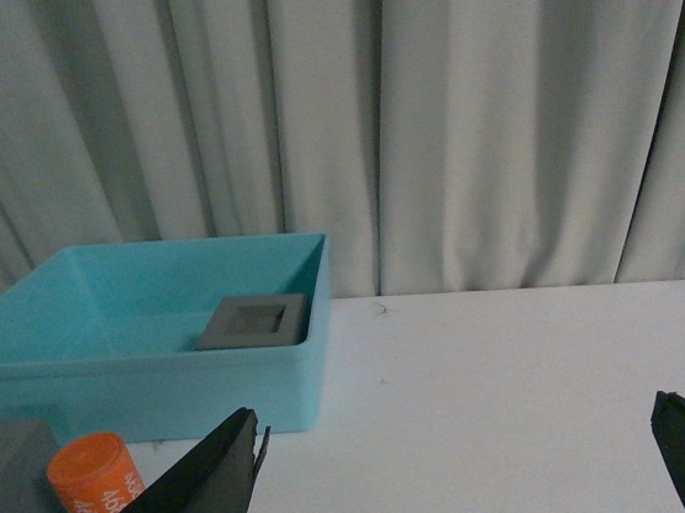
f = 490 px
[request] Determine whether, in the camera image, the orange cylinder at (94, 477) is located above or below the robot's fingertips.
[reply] Below.
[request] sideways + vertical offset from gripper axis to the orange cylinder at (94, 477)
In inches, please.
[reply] Left 8 in, down 7 in.
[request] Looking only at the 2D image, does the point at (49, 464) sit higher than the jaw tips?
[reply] No.
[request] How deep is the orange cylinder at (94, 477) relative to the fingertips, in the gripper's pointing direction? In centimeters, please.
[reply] About 14 cm.
